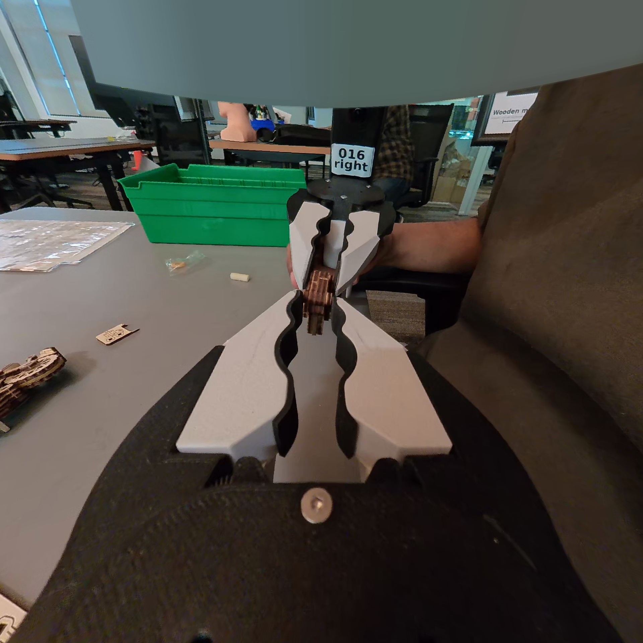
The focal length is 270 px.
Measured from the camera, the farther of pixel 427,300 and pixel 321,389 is pixel 427,300.
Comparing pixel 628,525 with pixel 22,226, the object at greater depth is pixel 22,226.
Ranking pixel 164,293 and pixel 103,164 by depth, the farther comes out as pixel 103,164.
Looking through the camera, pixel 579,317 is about 140mm away.
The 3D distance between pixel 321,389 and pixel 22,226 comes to 687mm.
